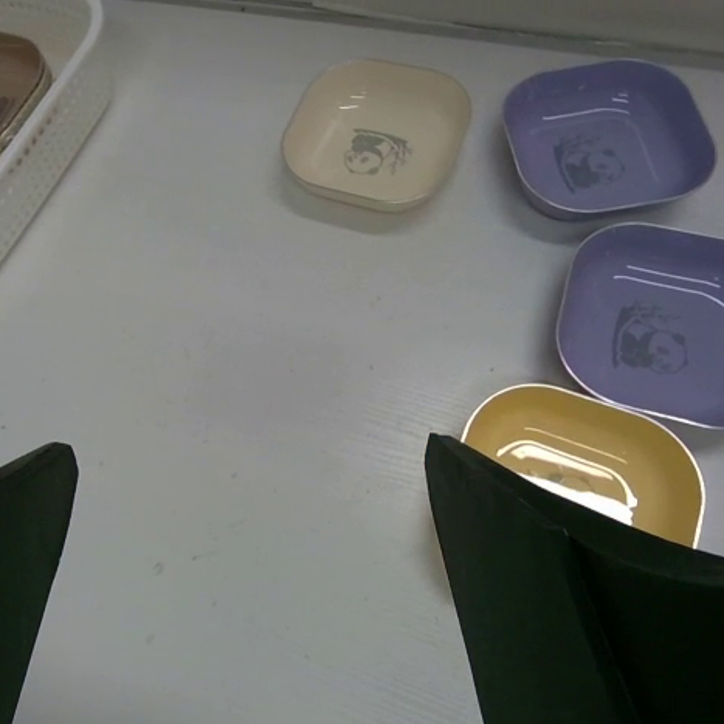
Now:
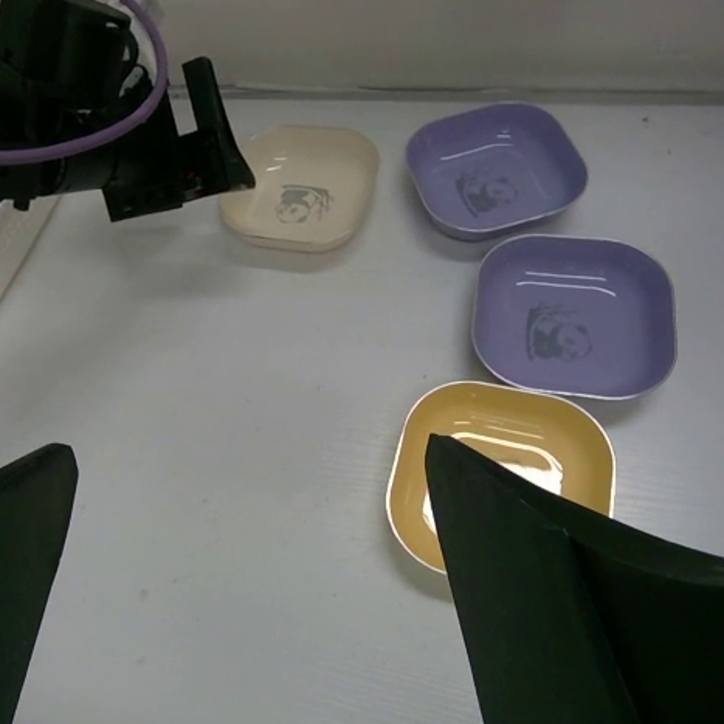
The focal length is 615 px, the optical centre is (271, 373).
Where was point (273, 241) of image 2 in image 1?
[340, 192]
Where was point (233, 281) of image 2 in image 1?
[289, 233]
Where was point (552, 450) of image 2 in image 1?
[628, 476]
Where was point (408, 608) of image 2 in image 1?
[444, 625]
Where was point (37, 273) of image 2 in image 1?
[74, 197]
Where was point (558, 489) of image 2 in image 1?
[630, 518]
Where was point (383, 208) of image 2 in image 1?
[468, 169]
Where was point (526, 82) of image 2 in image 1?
[653, 37]
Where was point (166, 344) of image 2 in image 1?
[208, 296]
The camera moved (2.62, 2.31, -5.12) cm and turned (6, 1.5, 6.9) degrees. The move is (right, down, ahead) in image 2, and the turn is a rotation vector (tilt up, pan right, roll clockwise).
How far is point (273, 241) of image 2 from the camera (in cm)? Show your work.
Same point in image 1: (340, 192)
Lens distortion: small
Without the rotation = (340, 192) rotated by (-6, -1.5, -6.9) degrees = (304, 255)
Disparity in x = 304 − 273 = 31 px
Pixels from centre = 304 − 271 = 33 px
Depth = (focal length × move right − pixels from centre × move ahead) ÷ disparity = (615 × 2.62 − 33 × (-5.12)) ÷ 31 = (1611.3 − (-168.96)) ÷ 31 = 1780.26 ÷ 31 = 57.4 cm
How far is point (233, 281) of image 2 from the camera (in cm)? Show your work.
Same point in image 1: (289, 233)
Lens distortion: small
Without the rotation = (289, 233) rotated by (-6, -1.5, -6.9) degrees = (260, 299)
Disparity in x = 260 − 233 = 27 px
Pixels from centre = 260 − 271 = -11 px
Depth = (focal length × move right − pixels from centre × move ahead) ÷ disparity = (615 × 2.62 − (-11) × (-5.12)) ÷ 27 = (1611.3 − 56.32) ÷ 27 = 1554.98 ÷ 27 = 57.6 cm
